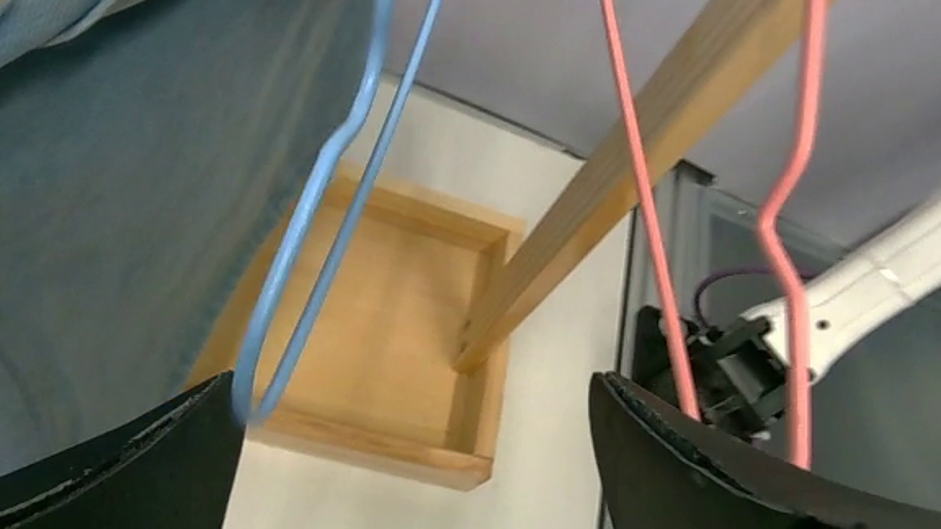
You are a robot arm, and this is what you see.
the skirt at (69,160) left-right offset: left: 0.11 m
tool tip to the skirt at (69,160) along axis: 0.08 m
